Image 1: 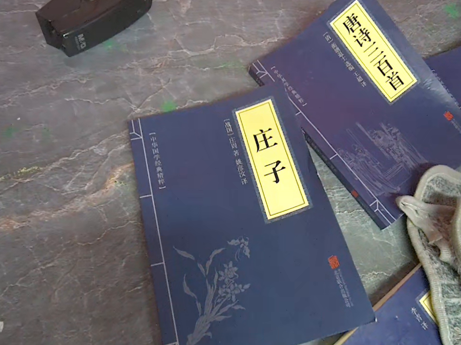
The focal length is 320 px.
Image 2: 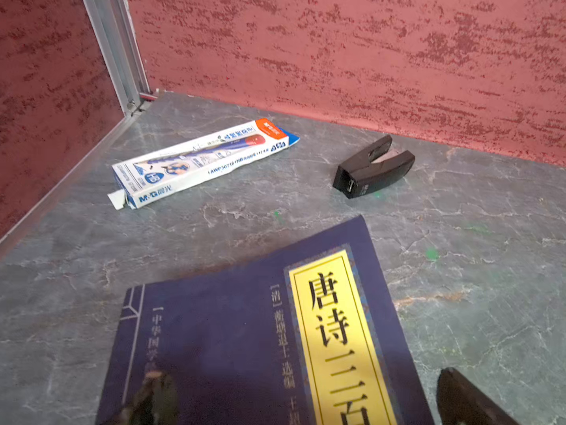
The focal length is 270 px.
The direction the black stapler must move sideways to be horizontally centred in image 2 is left.
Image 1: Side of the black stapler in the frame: left.
